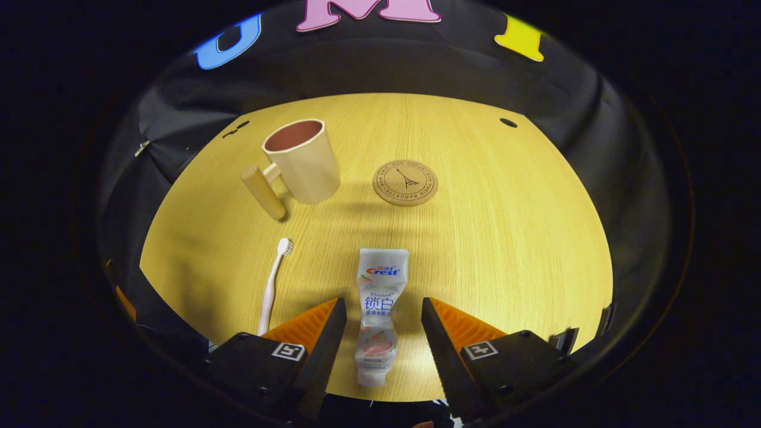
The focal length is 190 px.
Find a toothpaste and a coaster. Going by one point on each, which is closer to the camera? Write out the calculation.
Toothpaste: pixel (387, 289), depth ~ 15.0 cm
Coaster: pixel (405, 182), depth ~ 25.3 cm
Depths: 15.0 < 25.3
Closer: toothpaste
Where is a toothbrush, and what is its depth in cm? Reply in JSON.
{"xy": [283, 245], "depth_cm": 19.9}
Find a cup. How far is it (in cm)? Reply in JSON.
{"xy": [297, 147], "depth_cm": 16.2}
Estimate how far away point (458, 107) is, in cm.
41.1
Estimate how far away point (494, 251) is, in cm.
19.4
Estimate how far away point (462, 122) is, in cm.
35.7
